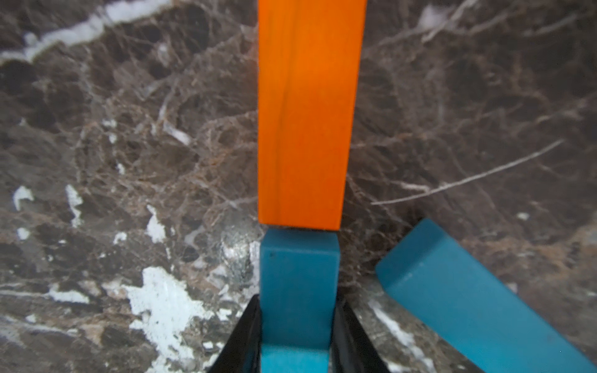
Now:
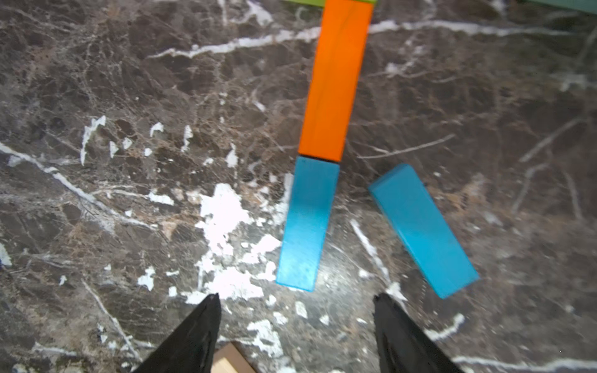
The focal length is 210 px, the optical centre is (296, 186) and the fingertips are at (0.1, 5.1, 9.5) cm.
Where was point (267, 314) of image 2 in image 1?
out of view
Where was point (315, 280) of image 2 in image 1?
out of view
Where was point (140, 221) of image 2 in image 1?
[51, 326]
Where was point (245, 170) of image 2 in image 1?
[181, 244]
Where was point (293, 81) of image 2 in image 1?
[230, 79]
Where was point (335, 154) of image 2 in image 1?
[329, 220]
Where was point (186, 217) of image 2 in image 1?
[113, 316]
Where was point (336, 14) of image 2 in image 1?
out of view
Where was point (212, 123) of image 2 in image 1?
[107, 176]
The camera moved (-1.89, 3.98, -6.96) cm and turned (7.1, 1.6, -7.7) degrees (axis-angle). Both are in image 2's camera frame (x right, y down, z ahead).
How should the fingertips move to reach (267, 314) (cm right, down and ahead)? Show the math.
Same point in image 1: out of view, so can't triangulate
Depth by eye ≈ 17.6 cm
Right of the camera ≈ -2.4 cm
Down from the camera ≈ 10.0 cm
Offset = (right, down, depth) - fingertips = (-2.4, 10.0, 17.6) - (0.1, 5.1, 9.5) = (-2.5, 4.9, 8.1) cm
Between the fingers? no
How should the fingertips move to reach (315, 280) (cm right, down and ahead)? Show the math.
Same point in image 1: out of view, so can't triangulate
Depth by eye ≈ 16.8 cm
Right of the camera ≈ 1.5 cm
Down from the camera ≈ 7.0 cm
Offset = (right, down, depth) - fingertips = (1.5, 7.0, 16.8) - (0.1, 5.1, 9.5) = (1.4, 1.9, 7.3) cm
Between the fingers? no
